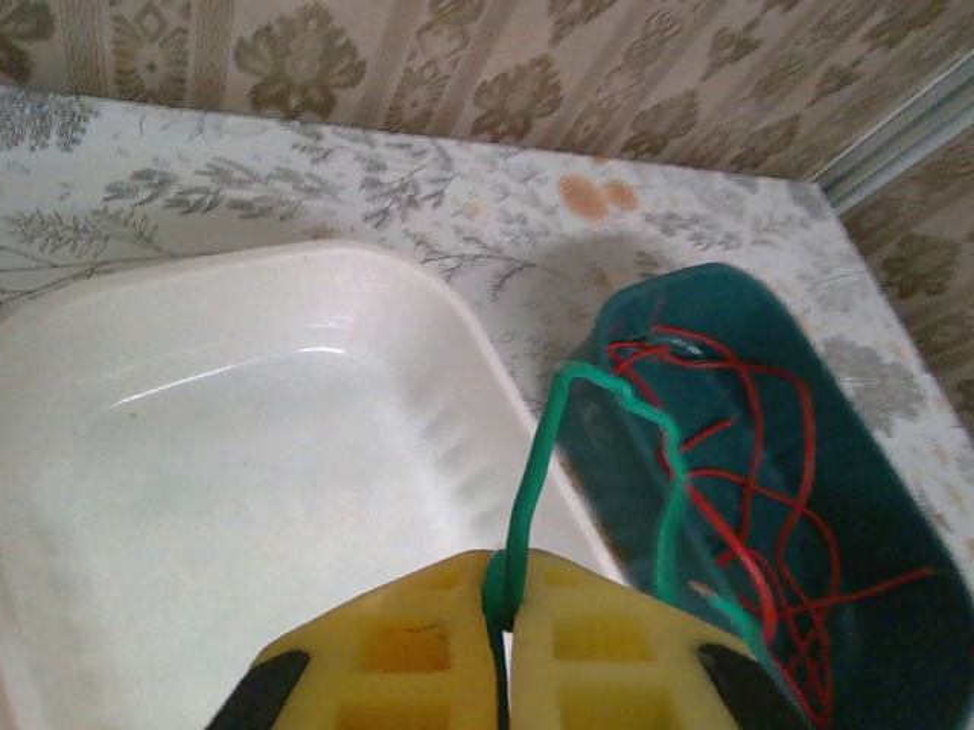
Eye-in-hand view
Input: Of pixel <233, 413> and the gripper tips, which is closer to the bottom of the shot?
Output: The gripper tips are nearer the bottom of the shot than pixel <233, 413>.
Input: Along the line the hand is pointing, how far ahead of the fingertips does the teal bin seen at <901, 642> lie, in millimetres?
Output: Roughly 148 millimetres ahead of the tips.
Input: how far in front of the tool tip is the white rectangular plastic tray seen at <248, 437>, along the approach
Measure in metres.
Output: 0.13 metres in the pointing direction.
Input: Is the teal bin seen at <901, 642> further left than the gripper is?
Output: No.
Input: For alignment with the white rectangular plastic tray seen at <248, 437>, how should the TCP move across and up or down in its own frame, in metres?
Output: It's 0.10 metres left and 0.06 metres down in the gripper's frame.
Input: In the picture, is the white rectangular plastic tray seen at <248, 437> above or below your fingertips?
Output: In the picture, the white rectangular plastic tray seen at <248, 437> is above the fingertips.
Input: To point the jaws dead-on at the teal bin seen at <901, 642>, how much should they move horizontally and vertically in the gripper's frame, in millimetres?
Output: In the gripper's own frame, pointing the fingers straight at the teal bin seen at <901, 642> calls for a shift of 216 millimetres right and 197 millimetres down.
